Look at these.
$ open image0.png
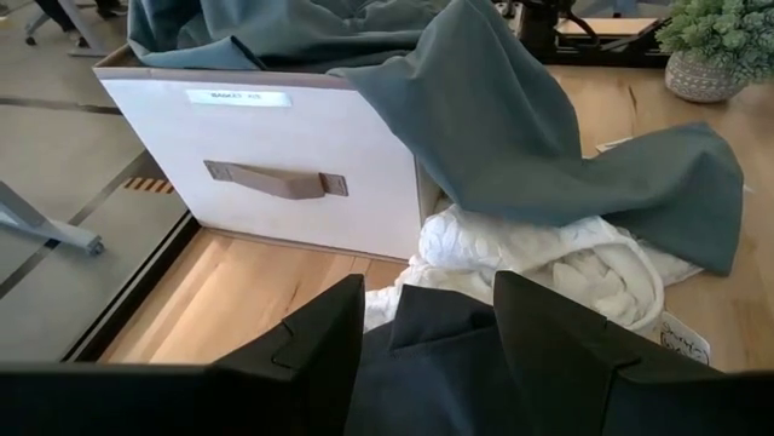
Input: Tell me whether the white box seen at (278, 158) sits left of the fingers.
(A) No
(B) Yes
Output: (B)
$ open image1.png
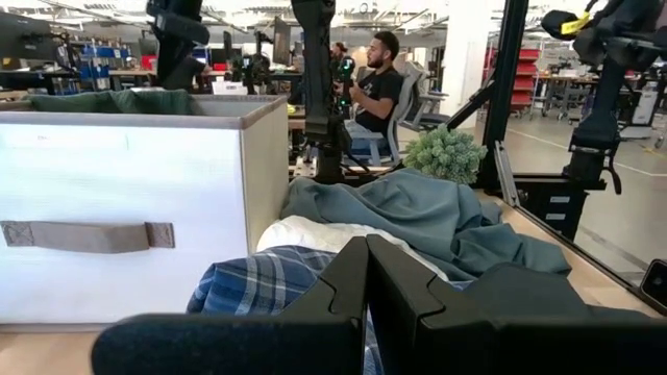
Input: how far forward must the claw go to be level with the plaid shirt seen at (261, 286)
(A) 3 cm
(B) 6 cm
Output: (B)
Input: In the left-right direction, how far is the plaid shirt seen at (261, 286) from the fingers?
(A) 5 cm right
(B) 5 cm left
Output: (B)
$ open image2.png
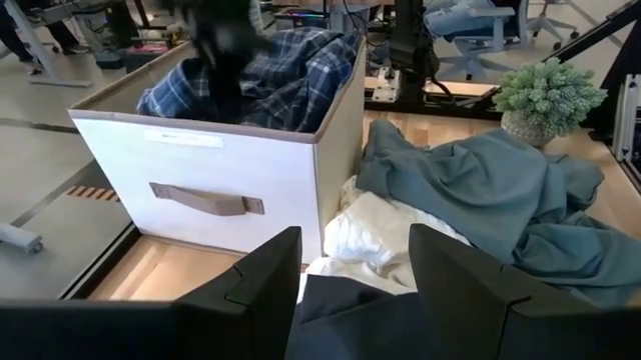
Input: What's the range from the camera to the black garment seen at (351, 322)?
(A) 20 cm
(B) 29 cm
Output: (B)
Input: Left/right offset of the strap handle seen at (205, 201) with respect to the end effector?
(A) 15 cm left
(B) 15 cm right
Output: (A)
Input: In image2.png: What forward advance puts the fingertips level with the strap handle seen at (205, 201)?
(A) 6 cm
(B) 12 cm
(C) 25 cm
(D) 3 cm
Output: (C)
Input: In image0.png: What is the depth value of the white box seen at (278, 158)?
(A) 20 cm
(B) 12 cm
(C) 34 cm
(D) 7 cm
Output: (C)
